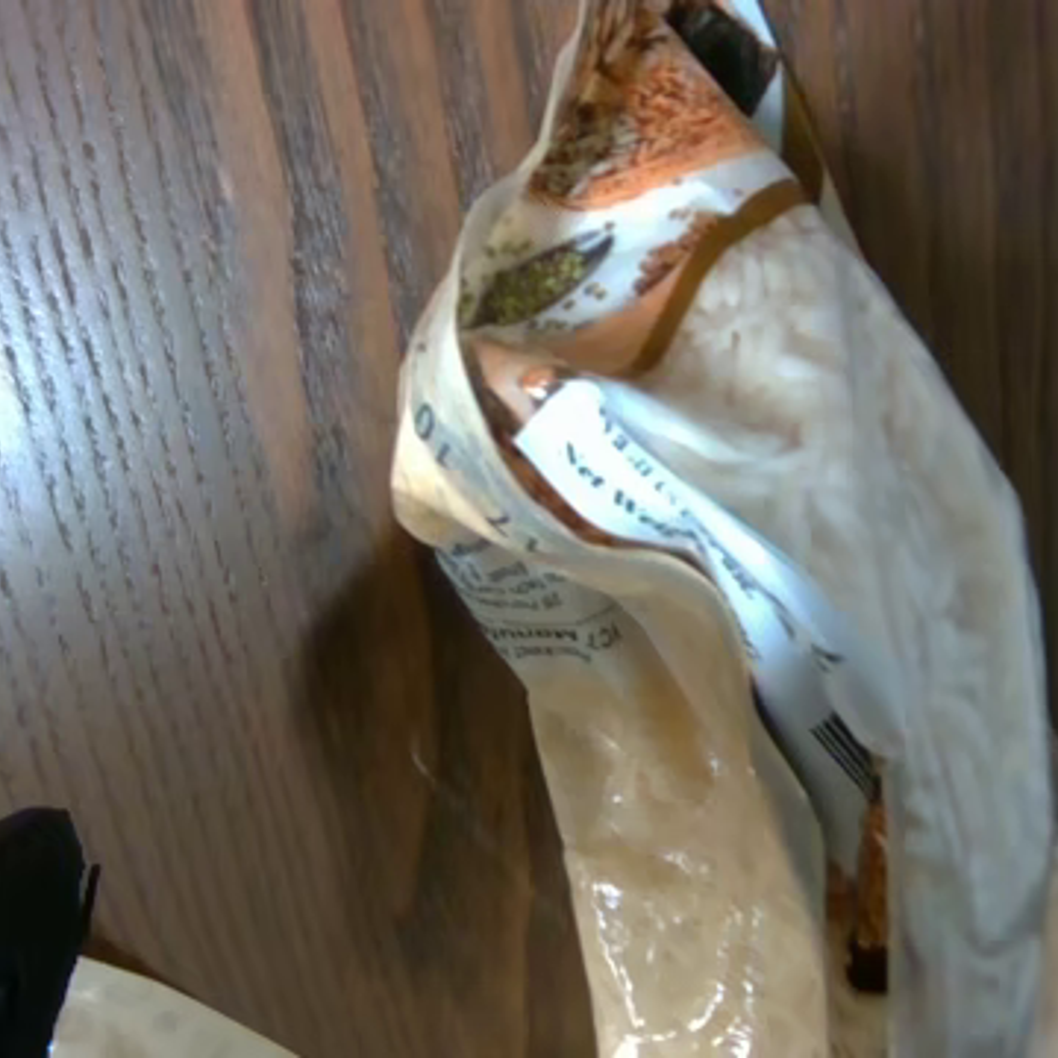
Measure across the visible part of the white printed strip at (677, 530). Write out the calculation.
Real size ~ 4.0 cm
Endpoints: (566, 385), (872, 783)
Size in pixels = sqrt((872 - 566)**2 + (783 - 385)**2) = 502 px
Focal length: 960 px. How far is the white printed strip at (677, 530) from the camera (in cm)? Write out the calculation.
Distance from the camera = focal length * real size / size in pixels = 960 * 4.0 / 502 = 7.6 cm
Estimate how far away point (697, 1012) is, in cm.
13.8
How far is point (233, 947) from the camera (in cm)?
14.3
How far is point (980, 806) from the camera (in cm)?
8.0
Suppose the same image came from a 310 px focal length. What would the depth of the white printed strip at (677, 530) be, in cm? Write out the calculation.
Distance from the camera = focal length * real size / size in pixels = 310 * 4.0 / 502 = 2.5 cm
